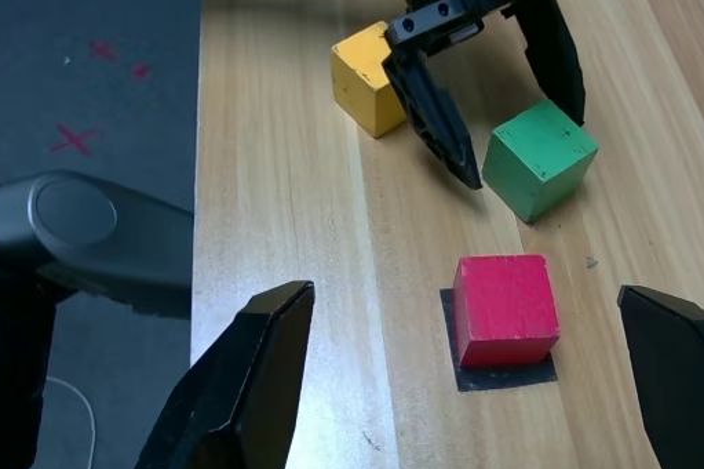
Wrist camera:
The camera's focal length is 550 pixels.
[request] Set the gripper width for the small matte green cube at (540, 155): how wide is it?
[reply] I'd estimate 5.5 centimetres.
[request] Which is further into the scene, the small matte green cube at (540, 155) or the red block?
[reply] The small matte green cube is further.
